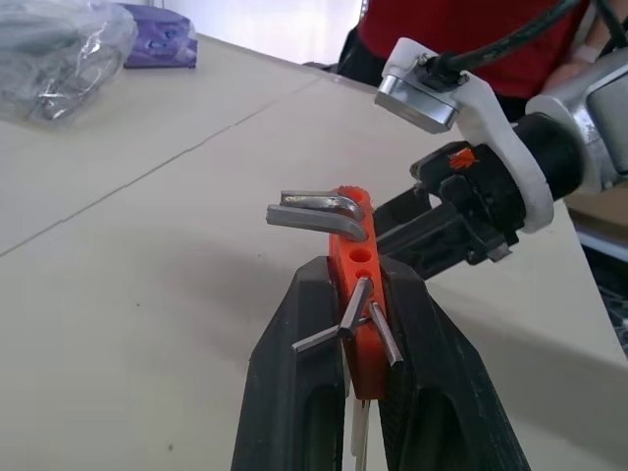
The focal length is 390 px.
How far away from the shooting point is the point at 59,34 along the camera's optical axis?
365mm

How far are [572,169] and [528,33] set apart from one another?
0.220 feet

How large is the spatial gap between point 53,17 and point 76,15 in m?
0.02

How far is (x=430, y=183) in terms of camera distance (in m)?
0.19

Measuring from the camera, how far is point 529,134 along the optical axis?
17.8 centimetres

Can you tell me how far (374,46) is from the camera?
0.71 meters

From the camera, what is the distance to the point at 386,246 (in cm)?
17.0

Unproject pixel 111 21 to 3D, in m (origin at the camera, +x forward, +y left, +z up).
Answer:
(0.393, 0.208, 0.223)

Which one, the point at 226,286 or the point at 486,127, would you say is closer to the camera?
the point at 486,127

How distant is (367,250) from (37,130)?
14.90 inches

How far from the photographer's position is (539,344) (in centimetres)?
25.2

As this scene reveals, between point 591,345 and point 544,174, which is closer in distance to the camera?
point 544,174

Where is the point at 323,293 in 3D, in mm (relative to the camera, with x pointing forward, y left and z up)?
(75, -2, -11)

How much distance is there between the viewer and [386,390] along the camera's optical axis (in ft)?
0.23

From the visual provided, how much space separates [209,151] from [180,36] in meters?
0.28

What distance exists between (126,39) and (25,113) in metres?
0.13

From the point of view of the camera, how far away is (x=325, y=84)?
2.158 feet

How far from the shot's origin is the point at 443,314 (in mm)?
71

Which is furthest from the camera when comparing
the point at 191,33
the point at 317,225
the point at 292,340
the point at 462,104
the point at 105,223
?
the point at 191,33

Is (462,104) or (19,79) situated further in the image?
(19,79)

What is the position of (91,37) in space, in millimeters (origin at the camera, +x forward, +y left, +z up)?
(381, 221, 199)

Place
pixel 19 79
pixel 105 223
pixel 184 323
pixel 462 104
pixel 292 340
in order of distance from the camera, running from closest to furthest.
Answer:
pixel 292 340 → pixel 462 104 → pixel 184 323 → pixel 105 223 → pixel 19 79

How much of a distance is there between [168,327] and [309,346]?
0.17 metres
